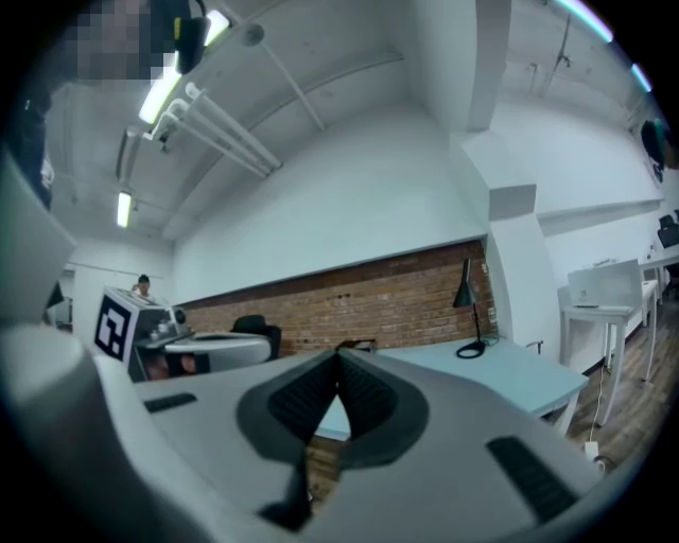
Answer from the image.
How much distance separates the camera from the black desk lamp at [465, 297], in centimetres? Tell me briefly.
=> It's about 69.1 cm away.
